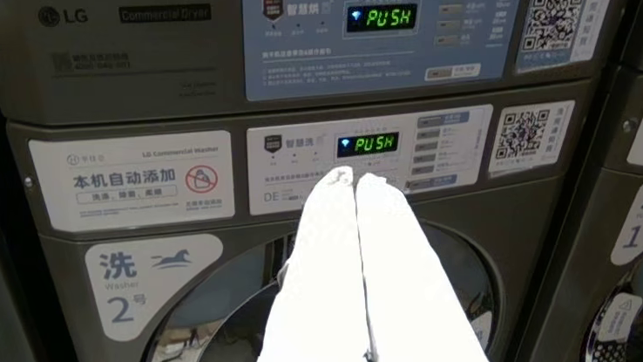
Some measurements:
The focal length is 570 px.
How much further away from here is pixel (x=611, y=309) than pixel (x=557, y=161)?

15.7 centimetres

I'd like the distance from the camera to pixel (x=157, y=170).

57.1 centimetres

From where the camera stands, is pixel (x=409, y=178) or pixel (x=59, y=89) closer?

Pixel (x=59, y=89)

From the camera, how far is pixel (x=71, y=290)?

63.1 centimetres

What is the distance between pixel (x=409, y=178) and pixel (x=59, y=89), measured point to point?

37.8 centimetres

Quick one: depth of pixel (x=573, y=37)?

64.6 centimetres

Q: distance between pixel (x=573, y=37) and pixel (x=611, y=309)?

47.6 centimetres

What's the distance between pixel (x=557, y=161) and pixel (x=157, y=170)?

49.8 centimetres

